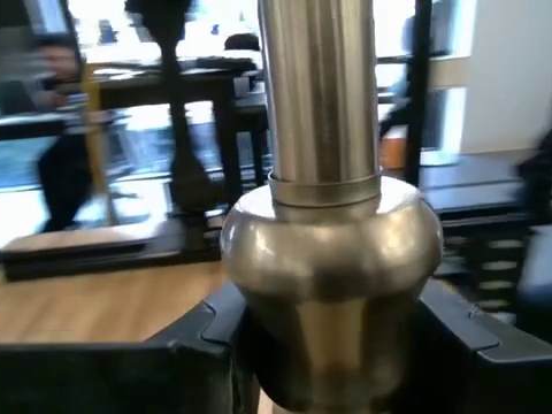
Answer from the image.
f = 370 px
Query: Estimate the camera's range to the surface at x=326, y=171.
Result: Its depth is about 0.066 m.
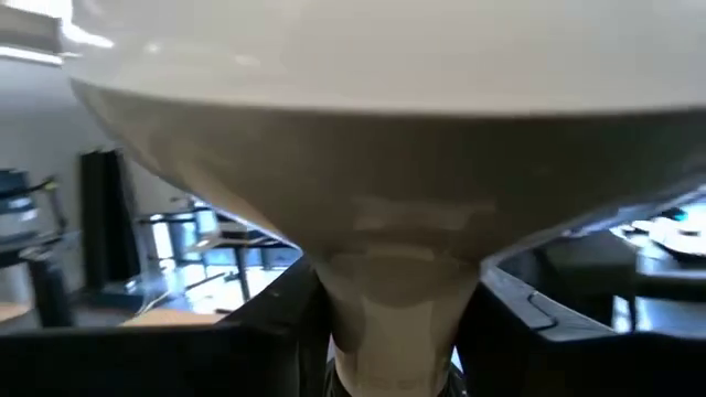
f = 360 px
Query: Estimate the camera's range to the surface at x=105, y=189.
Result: Its depth is about 3.323 m.
